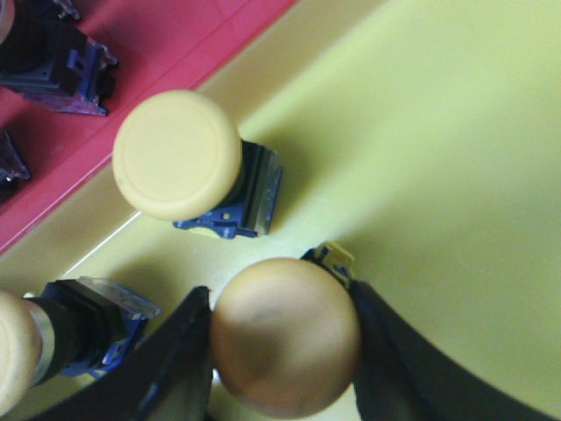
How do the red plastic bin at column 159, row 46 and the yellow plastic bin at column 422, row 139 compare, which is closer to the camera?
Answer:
the yellow plastic bin
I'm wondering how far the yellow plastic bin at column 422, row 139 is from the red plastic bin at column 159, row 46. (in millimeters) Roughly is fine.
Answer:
about 137 mm
